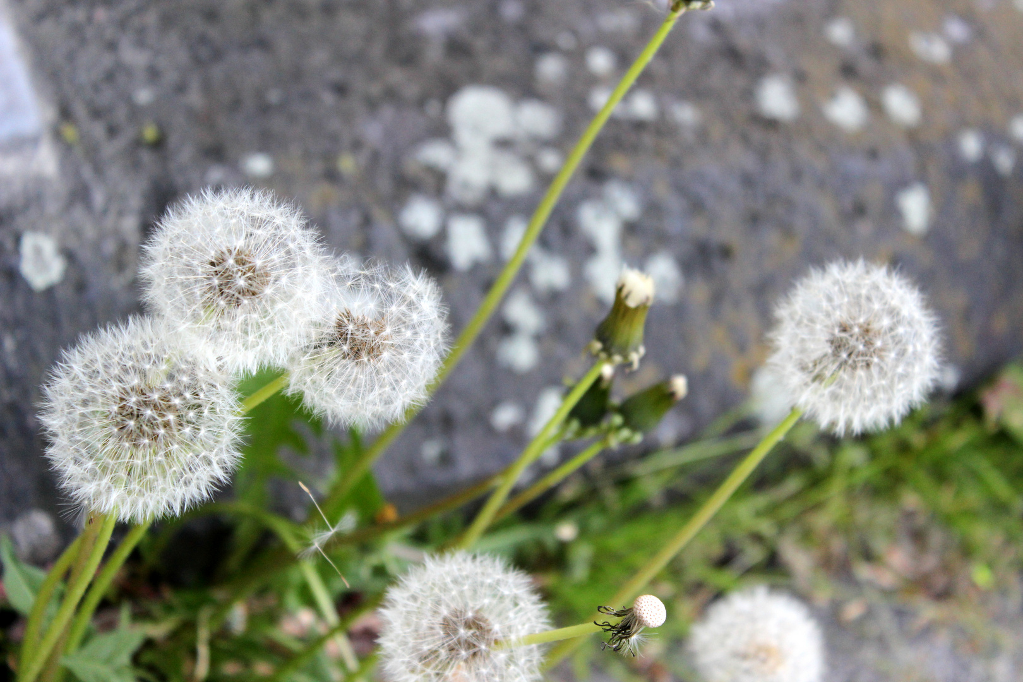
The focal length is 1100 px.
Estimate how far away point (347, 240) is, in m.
0.378
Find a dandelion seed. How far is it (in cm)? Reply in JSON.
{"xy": [138, 424], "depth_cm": 22.4}
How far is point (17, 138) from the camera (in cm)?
34.7
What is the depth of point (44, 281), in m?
0.335
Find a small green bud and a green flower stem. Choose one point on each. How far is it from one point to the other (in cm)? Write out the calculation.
Small green bud: at (625, 319), depth ≈ 26.0 cm
Green flower stem: at (691, 526), depth ≈ 25.7 cm
Gap in the image plane ≈ 5.1 cm
Depth gap = 26.0 − 25.7 = 0.3 cm
Distance = √(gap in the image plane² + depth gap²) = √(5.1² + 0.3²) = 5.1 cm
